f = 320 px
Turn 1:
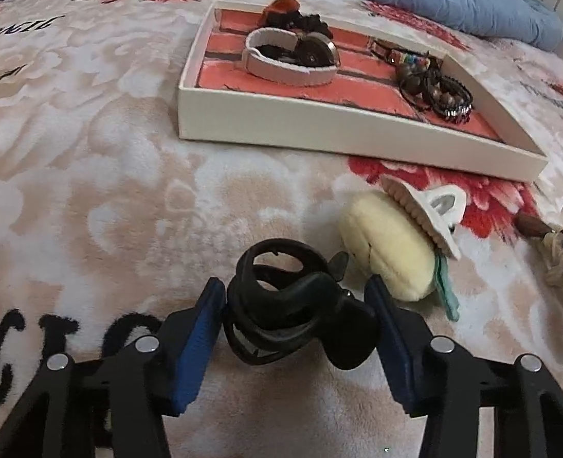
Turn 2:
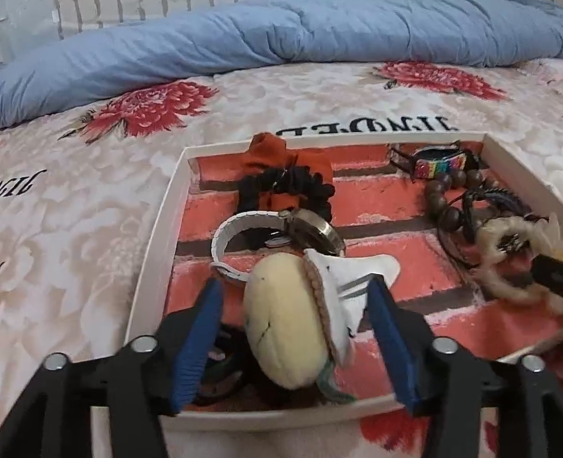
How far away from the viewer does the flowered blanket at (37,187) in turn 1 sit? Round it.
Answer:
around 0.14 m
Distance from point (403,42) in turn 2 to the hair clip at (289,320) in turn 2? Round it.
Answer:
around 0.72 m
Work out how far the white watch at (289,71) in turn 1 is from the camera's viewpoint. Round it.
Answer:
around 0.23 m
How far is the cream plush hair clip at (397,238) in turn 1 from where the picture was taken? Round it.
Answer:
around 0.12 m
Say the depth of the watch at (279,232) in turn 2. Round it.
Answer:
around 0.21 m
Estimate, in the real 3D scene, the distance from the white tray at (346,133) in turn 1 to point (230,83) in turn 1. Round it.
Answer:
around 0.11 m
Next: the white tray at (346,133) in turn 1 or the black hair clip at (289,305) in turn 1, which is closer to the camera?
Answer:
the black hair clip
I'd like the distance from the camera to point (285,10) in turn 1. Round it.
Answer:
around 0.26 m
